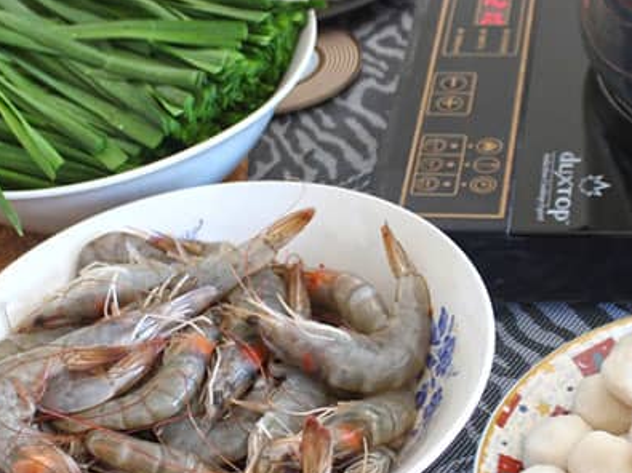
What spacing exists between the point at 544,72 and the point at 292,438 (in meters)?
0.43

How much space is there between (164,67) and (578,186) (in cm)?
33

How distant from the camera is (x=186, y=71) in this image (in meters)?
1.07

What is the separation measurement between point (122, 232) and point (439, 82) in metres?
0.28

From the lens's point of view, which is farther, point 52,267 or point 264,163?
point 264,163

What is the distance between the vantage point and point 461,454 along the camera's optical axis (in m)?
0.88

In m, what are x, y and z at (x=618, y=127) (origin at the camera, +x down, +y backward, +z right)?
(-0.08, -1.01, 0.22)

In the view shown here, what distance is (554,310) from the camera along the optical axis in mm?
975

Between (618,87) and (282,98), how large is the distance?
288 mm

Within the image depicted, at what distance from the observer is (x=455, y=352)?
0.84 metres

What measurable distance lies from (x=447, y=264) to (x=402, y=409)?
0.11 meters

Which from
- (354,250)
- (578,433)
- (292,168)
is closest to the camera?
(578,433)

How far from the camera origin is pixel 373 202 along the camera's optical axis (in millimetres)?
938

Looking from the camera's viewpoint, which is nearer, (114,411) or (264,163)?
(114,411)

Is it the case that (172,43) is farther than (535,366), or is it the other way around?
(172,43)

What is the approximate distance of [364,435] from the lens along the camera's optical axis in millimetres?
793

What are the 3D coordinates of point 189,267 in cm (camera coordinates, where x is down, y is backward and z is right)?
(2, -92, -8)

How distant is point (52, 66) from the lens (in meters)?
1.11

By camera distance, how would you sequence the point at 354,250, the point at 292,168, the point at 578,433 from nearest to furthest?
the point at 578,433
the point at 354,250
the point at 292,168

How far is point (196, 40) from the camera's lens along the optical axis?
1.09m

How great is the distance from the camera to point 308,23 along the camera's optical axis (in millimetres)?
1165

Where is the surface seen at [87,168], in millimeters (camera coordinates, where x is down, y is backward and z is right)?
(-51, -1048, -170)

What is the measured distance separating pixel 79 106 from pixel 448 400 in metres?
0.42
